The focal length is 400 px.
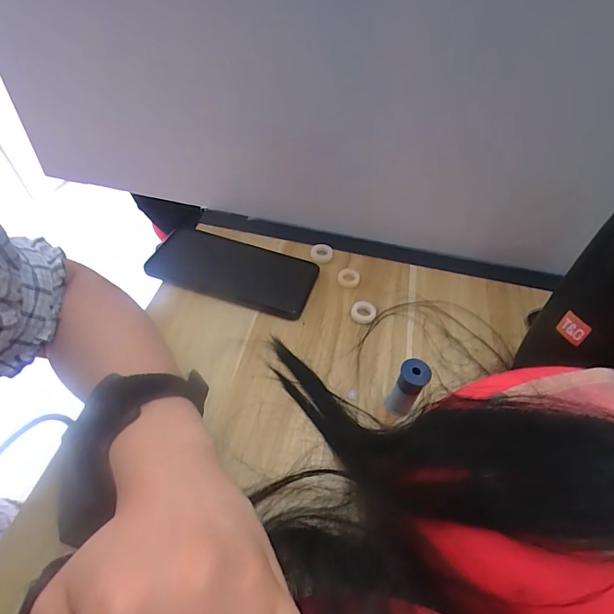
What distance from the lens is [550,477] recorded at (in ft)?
0.603

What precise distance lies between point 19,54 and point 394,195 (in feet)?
1.247

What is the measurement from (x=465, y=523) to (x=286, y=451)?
0.133 m

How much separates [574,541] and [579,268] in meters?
0.178

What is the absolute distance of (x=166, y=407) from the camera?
0.737 ft

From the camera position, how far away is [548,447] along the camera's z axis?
0.615 feet

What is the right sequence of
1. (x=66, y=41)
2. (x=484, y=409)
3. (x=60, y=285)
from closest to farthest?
1. (x=484, y=409)
2. (x=60, y=285)
3. (x=66, y=41)

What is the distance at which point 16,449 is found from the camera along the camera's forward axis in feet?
1.428

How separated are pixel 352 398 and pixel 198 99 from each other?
25.1cm

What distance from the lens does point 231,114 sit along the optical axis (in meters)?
0.280

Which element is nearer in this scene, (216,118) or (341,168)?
(216,118)

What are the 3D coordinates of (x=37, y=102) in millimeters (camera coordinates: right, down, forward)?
(-282, -214, 423)

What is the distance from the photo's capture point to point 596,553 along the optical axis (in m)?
0.170

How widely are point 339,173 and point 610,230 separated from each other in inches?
8.01

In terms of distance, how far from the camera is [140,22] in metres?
0.240

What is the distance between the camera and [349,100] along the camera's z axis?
21.5 centimetres

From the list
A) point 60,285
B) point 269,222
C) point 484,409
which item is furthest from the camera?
point 269,222

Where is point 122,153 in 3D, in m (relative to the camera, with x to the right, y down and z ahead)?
(-0.198, -0.165, 0.433)

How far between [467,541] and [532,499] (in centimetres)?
3.7

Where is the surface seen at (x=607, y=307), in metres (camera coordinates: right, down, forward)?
(0.193, 0.000, 0.254)

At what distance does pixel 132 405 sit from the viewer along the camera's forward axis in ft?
0.716

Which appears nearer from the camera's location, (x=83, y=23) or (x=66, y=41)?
(x=83, y=23)

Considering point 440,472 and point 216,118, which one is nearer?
point 440,472
